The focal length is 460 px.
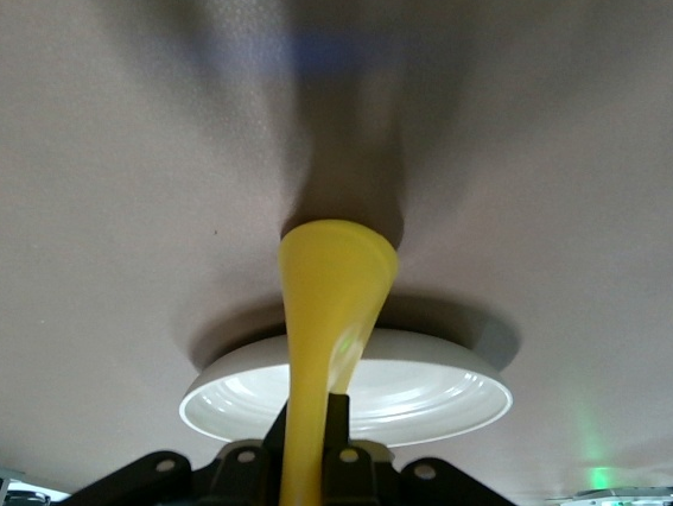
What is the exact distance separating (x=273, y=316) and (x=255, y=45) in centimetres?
14.4

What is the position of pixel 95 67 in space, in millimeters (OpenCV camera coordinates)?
(-59, -46, 113)

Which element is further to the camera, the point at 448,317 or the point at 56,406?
the point at 56,406

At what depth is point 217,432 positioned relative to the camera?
325 millimetres

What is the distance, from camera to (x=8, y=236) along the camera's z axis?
0.170 m

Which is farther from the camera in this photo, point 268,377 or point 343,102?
point 268,377

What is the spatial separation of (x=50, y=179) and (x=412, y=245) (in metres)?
0.126

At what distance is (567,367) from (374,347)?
0.543 ft

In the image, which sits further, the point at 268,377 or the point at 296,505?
the point at 268,377

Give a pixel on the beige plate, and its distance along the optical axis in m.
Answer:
[410,398], 0.323 m

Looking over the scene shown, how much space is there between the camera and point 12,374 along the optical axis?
0.940ft

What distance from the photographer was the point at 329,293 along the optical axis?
0.474 feet

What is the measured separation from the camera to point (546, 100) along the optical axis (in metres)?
0.123

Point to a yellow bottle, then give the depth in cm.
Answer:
[327, 289], 14.6 cm

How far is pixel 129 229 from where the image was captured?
16.8 cm

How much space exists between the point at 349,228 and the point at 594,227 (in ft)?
0.311

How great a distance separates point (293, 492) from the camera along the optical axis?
10.7cm

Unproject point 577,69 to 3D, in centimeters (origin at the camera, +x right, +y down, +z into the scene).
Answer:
(6.2, -4.7, 11.5)

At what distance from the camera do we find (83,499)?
10.1cm
